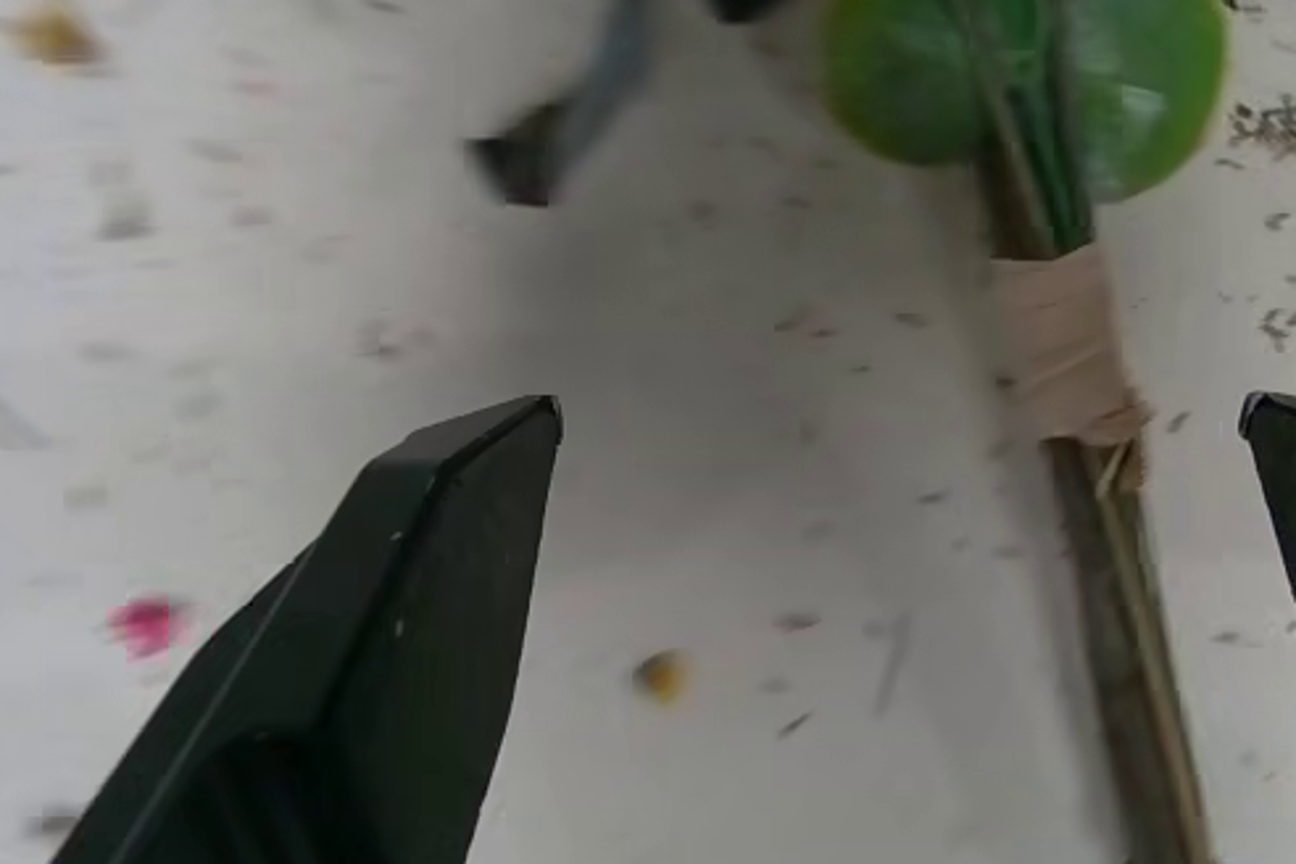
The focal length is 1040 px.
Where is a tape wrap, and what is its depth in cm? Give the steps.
Position in the image: (1065, 341)
Edges: (1043, 263), (1088, 441)
Span in the image = √((1088 - 1043)² + (441 - 263)²) = 184 px
Physical span ≈ 2.3 cm
Distance from the camera = focal length · physical span / span in the image = 1040 · 2.3 / 184 = 13.0 cm
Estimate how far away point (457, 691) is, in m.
0.08
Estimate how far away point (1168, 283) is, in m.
0.15
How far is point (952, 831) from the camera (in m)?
0.14
